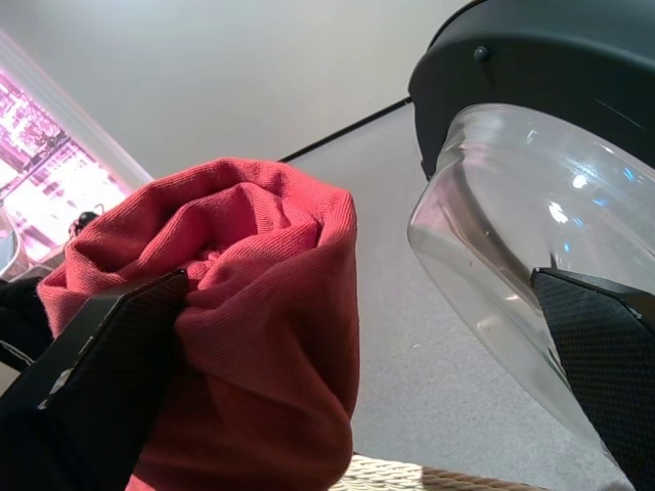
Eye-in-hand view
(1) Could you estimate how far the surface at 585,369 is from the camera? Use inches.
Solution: Depth: 3.5in.
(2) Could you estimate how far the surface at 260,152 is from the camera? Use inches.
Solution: Depth: 76.2in.
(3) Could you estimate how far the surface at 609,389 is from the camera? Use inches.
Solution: Depth: 3.2in.
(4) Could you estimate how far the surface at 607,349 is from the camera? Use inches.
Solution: Depth: 3.2in.
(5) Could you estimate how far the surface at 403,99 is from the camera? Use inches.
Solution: Depth: 62.0in.
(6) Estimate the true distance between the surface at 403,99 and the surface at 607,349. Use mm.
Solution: I get 1625mm.
